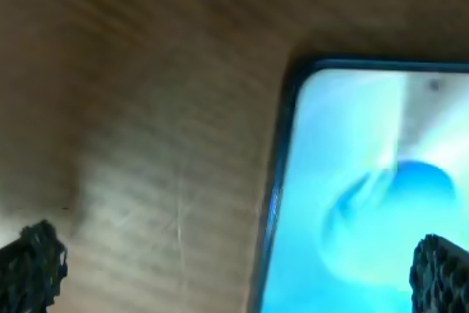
(1) How long is a straight line from the fingertips to the phone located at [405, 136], in cm?
Solution: 5.3 centimeters
